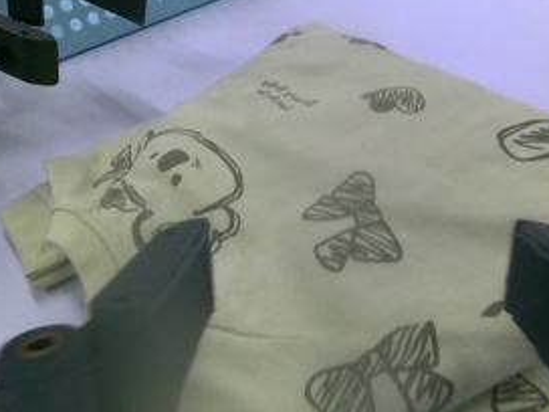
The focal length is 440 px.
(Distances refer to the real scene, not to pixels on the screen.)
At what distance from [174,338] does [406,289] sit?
0.288 ft

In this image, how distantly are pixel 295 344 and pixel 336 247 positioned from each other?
0.039 m

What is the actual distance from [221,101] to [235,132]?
3.7 cm

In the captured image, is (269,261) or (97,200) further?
(97,200)

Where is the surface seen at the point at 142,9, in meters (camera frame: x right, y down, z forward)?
(-0.079, -0.118, 0.275)

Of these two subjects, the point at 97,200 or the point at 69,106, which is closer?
the point at 97,200

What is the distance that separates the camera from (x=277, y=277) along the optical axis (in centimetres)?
16.1

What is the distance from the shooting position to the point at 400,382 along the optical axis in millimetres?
120

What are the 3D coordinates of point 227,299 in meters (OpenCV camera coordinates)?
(-0.017, 0.034, 0.161)

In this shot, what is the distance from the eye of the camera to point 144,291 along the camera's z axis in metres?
0.073

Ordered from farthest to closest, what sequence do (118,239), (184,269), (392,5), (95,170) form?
(392,5) > (95,170) > (118,239) > (184,269)

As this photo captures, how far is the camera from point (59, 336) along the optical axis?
0.223 feet

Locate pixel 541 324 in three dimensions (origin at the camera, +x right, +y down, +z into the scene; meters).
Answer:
(0.051, 0.023, 0.079)

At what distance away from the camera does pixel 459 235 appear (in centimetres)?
14.9

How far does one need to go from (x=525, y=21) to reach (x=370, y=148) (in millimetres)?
218

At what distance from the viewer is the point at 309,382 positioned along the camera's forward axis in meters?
0.132

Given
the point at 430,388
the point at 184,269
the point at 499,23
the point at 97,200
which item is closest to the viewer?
the point at 184,269

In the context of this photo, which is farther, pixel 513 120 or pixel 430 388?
pixel 513 120

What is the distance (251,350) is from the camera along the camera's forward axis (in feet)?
0.474

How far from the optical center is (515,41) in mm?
289

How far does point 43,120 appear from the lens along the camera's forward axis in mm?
327

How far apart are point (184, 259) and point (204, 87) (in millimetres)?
253
